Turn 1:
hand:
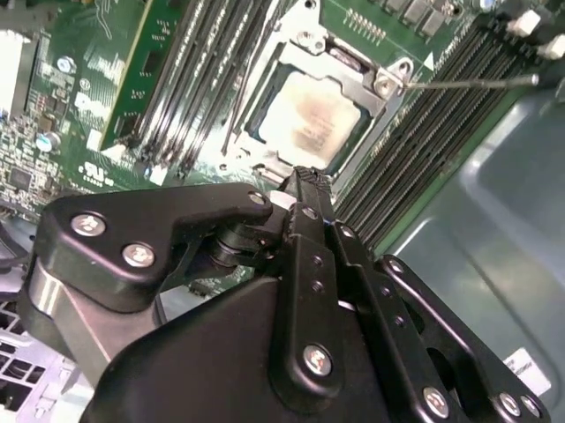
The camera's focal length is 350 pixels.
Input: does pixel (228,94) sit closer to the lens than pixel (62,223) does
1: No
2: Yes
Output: 1: No
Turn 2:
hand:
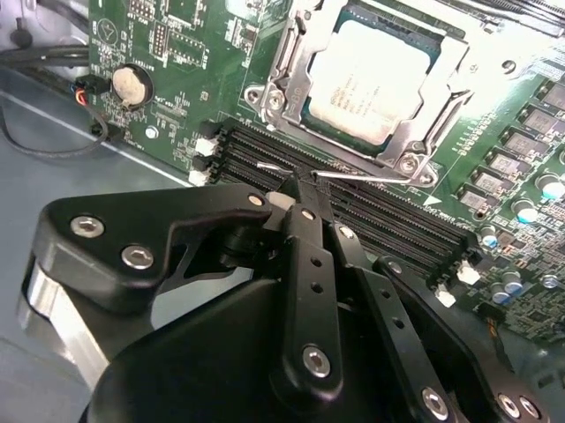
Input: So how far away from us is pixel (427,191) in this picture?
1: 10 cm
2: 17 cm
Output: 2: 17 cm
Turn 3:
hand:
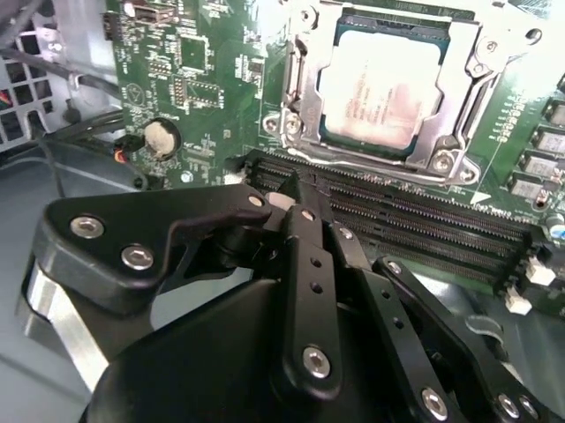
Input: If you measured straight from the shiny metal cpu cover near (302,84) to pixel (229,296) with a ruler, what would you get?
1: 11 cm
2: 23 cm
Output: 1: 11 cm
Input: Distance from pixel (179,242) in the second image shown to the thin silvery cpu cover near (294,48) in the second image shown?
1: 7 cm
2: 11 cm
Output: 2: 11 cm
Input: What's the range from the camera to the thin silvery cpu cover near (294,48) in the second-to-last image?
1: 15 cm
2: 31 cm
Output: 1: 15 cm
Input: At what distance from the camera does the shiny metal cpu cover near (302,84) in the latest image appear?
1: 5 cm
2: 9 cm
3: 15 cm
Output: 3: 15 cm
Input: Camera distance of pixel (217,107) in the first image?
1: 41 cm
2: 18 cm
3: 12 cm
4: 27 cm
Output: 2: 18 cm
